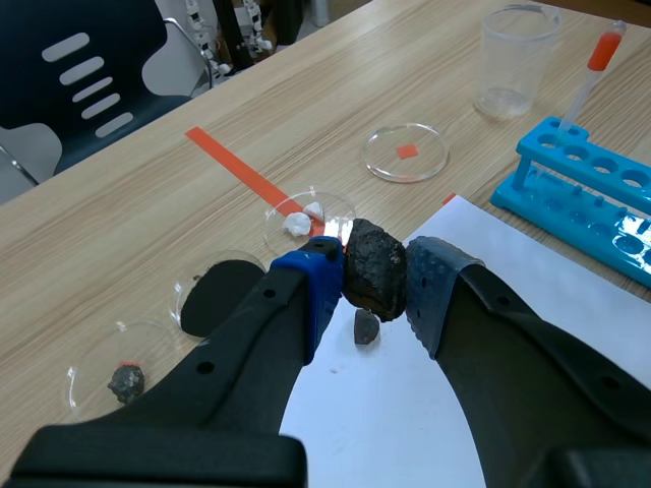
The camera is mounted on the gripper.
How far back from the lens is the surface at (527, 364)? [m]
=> 0.085
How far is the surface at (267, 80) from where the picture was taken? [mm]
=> 562
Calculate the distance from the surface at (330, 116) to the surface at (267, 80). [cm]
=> 13.2
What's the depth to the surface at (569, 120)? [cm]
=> 31.6
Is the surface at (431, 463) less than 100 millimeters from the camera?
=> nope
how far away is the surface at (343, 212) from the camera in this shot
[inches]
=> 15.7
